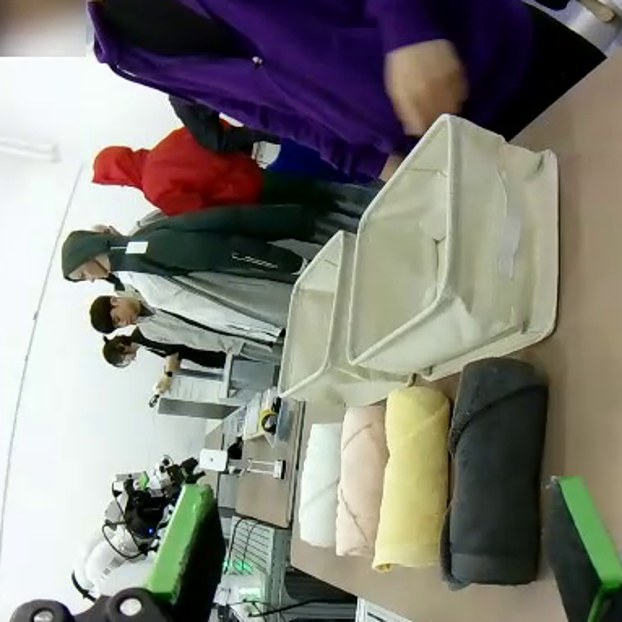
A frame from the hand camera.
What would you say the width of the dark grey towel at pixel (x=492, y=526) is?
Around 0.080 m

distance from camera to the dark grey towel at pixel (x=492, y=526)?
Around 0.492 m

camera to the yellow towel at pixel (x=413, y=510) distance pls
Around 0.648 m

